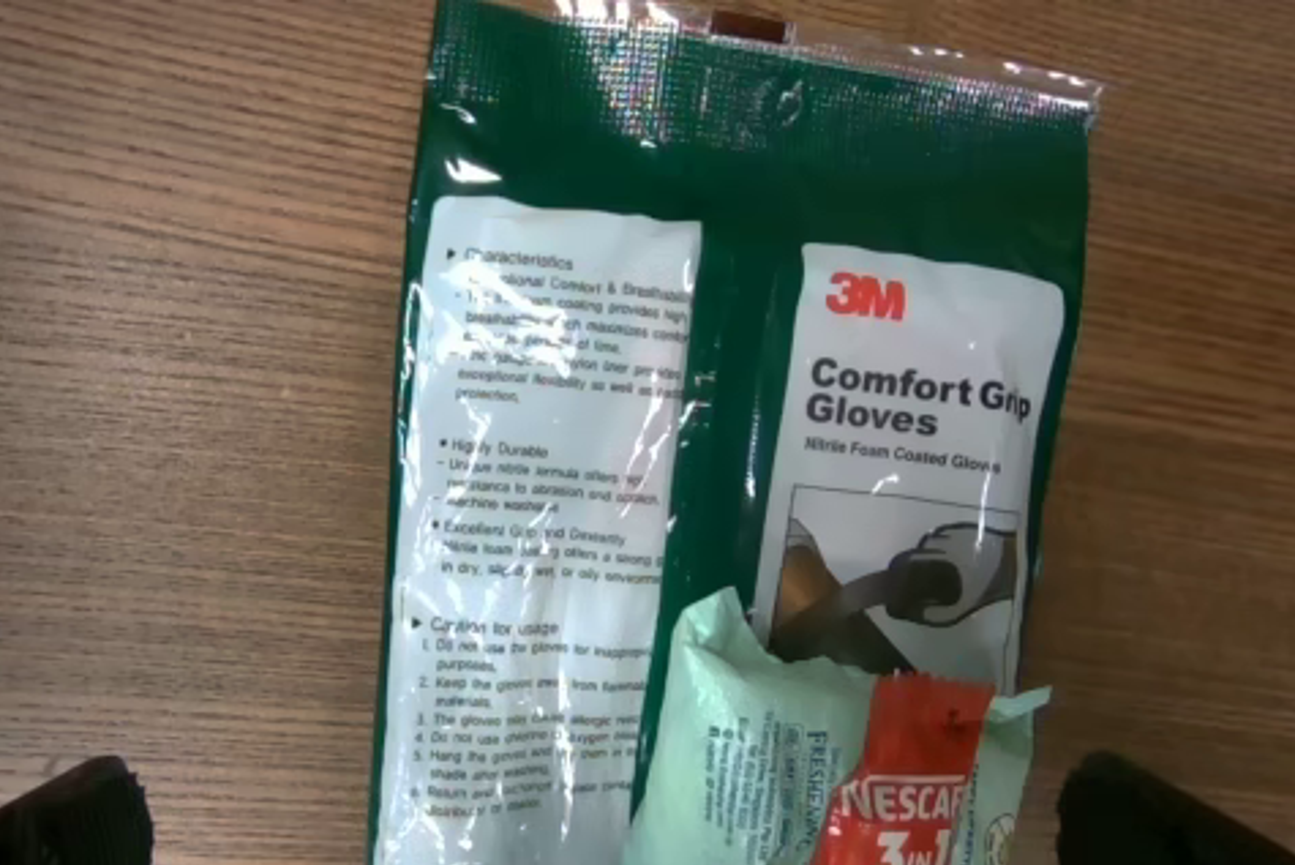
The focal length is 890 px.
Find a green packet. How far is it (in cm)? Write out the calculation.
Position in the image: (751, 208)
Edges: (395, 481), (1035, 539)
Size in the image = √((1035 - 395)² + (539 - 481)²) = 643 px
Real size ≈ 13.0 cm
Depth = focal length × real size / size in the image = 890 × 13.0 / 643 = 18.0 cm
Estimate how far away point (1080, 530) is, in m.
0.196
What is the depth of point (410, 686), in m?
0.165
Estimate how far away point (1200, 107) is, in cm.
19.3
